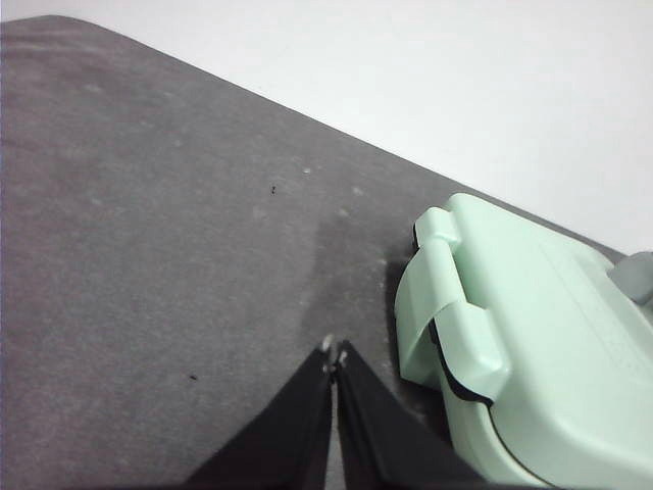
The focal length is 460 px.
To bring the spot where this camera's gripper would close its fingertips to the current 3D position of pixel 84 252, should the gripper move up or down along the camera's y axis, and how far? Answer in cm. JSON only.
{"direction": "up", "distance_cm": 2.5}

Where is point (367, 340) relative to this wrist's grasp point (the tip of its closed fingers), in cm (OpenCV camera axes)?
(2.3, 3.9, 21.2)

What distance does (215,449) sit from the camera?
224 millimetres

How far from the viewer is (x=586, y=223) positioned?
0.774 meters

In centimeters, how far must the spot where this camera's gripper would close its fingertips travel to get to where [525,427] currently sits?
13.5

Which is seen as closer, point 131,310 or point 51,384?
point 51,384

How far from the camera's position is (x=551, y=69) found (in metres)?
0.657

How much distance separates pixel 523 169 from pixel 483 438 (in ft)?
1.941

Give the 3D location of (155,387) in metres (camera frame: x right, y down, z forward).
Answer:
(-0.091, 0.073, 0.238)

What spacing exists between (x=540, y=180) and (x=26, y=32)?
2.385ft

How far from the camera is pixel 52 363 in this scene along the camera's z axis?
0.739 feet

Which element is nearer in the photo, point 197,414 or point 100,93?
point 197,414

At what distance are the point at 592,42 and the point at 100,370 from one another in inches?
27.84

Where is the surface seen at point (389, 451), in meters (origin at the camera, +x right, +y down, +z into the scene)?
(0.008, 0.032, 0.072)

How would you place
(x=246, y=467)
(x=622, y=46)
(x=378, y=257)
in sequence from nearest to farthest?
(x=246, y=467) < (x=378, y=257) < (x=622, y=46)

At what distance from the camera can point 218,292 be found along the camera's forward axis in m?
0.312

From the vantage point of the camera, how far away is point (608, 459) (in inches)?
8.03

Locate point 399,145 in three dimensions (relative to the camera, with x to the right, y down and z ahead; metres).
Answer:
(0.102, -0.156, 0.724)

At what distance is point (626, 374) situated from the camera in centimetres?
25.8

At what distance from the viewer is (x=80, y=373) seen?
228 mm

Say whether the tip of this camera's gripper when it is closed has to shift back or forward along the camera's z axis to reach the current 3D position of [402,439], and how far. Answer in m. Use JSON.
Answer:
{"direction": "back", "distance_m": 0.048}

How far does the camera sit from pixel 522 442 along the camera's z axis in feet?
0.701

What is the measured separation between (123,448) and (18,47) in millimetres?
479

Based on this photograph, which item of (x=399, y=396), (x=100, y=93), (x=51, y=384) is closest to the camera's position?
(x=51, y=384)

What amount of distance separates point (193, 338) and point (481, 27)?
0.579 m

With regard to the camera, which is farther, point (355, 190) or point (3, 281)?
point (355, 190)

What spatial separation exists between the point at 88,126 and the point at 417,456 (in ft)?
1.446
